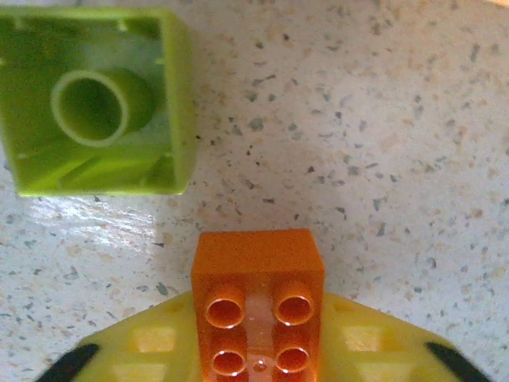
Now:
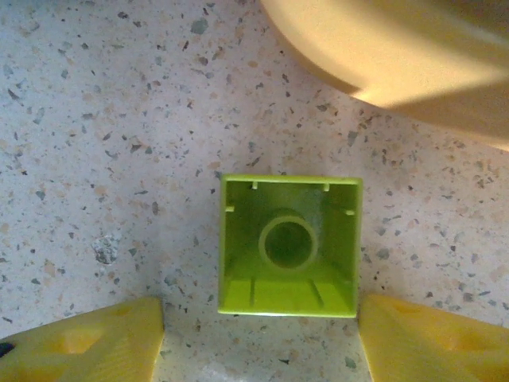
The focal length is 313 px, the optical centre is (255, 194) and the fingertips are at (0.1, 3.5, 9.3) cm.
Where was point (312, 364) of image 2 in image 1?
[188, 246]
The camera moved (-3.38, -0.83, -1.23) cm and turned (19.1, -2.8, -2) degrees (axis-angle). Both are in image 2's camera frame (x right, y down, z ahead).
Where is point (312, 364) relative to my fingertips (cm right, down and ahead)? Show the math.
Match in image 1: (188, 246)
Lens distortion: small
Without the rotation = (188, 246) rotated by (-19.1, 2.8, 2) degrees = (193, 360)
Parallax in x = 193 - 312 = -119 px
Pixels from centre = 193 - 255 = -62 px
Depth = (focal length * move right - pixels from centre * move ahead) / parallax = (313 * (-3.38) - (-62) * (-1.23)) / (-119) = (-1057.94 - 76.26) / (-119) = -1134.2 / (-119) = 9.5 cm
Right of the camera = (x - centre x) * depth / focal length = (312 - 255) * 9.5 / 313 = 1.7 cm
Down from the camera = (y - centre y) * depth / focal length = (364 - 194) * 9.5 / 313 = 5.2 cm
From the fingertips = (right, down, depth) - fingertips = (1.7, 5.2, 9.5) - (0.1, 3.5, 9.3) = (1.6, 1.7, 0.2) cm
Between the fingers? maybe
